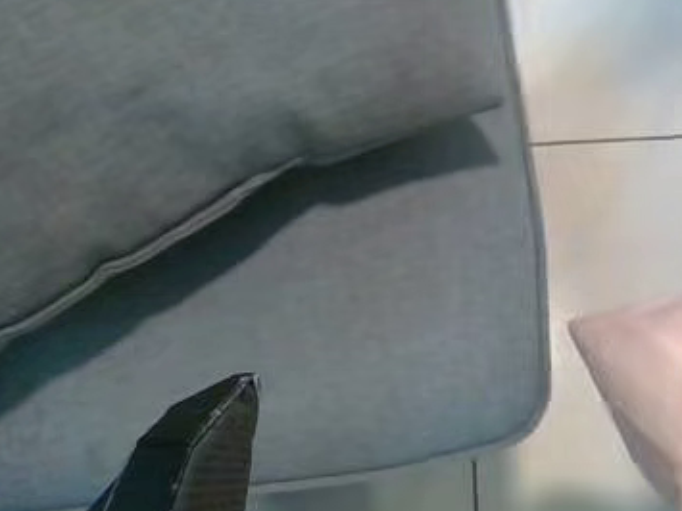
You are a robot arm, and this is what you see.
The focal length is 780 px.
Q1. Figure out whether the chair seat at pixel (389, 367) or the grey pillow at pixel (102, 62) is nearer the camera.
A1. The closer one is the grey pillow.

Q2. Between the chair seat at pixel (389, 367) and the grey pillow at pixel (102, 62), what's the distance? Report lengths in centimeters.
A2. Around 17.4 centimeters.

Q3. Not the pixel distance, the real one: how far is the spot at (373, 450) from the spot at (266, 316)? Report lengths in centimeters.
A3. The distance is about 8.0 centimeters.

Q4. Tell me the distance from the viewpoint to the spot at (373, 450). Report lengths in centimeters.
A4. Its depth is about 35.5 centimeters.

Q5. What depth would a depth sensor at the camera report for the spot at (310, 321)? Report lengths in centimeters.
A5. Close to 36.6 centimeters.

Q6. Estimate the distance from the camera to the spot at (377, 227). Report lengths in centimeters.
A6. About 37.1 centimeters.

